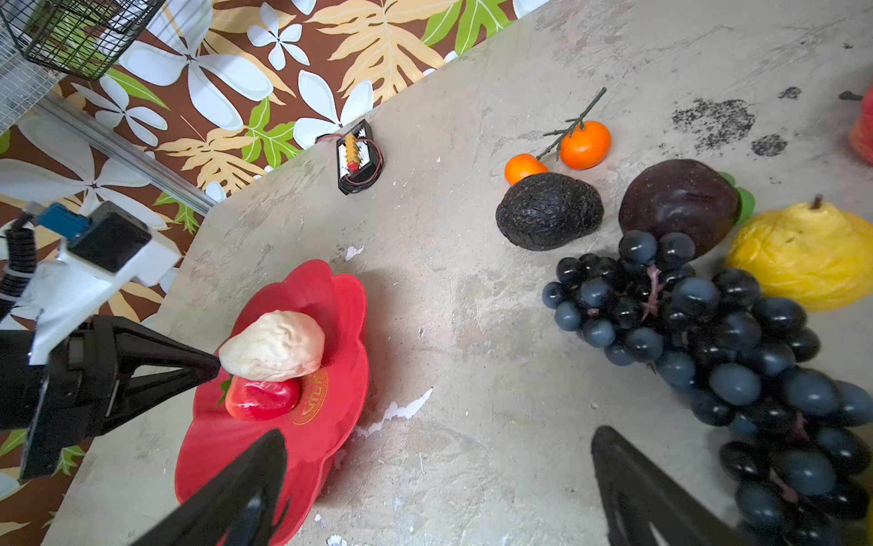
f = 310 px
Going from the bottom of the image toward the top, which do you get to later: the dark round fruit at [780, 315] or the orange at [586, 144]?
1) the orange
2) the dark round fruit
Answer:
1
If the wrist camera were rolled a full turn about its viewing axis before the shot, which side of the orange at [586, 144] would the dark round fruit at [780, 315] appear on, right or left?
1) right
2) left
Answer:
1
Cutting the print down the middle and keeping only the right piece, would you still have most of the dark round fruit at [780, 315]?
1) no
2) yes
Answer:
2
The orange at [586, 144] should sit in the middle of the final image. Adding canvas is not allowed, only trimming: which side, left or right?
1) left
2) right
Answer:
1
